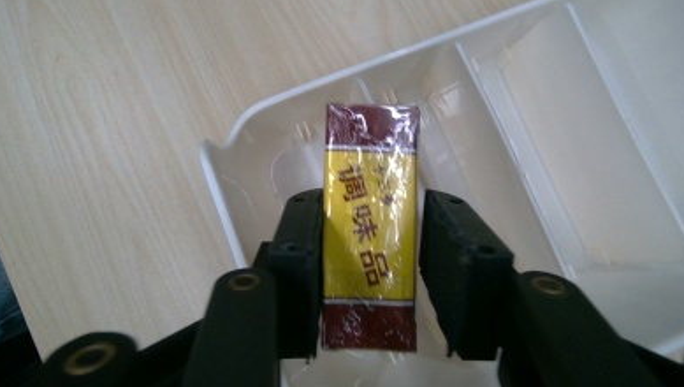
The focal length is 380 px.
Need to know if the spot at (421,80) is further from the camera than the yellow-and-brown packet at (371,217). Answer in JSON.

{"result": true}

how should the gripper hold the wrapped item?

gently, without crushing it

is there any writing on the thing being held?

yes, there is

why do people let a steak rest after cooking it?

resting helps the meat hold onto its juices when you cut it.

Does the spot at (665,303) or the spot at (526,169) sit farther from the camera? Answer in JSON.

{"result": "spot at (526,169)"}

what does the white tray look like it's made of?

plastic

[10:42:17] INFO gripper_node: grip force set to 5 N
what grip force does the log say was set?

the log says the grip force was set to 5 N.

